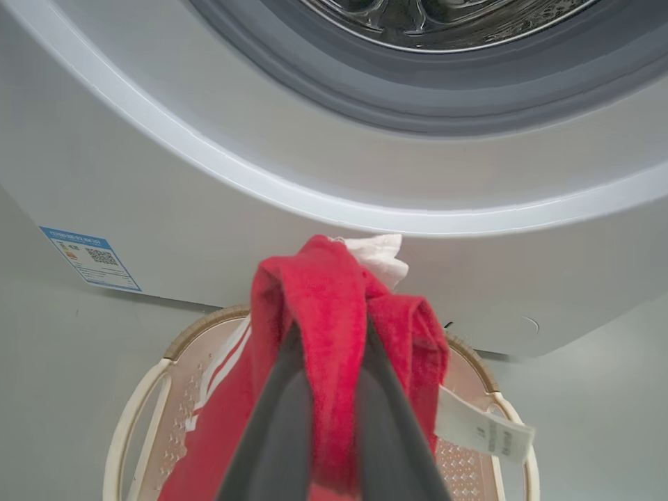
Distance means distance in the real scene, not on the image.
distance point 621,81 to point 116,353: 50.1 cm
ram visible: no
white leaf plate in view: no
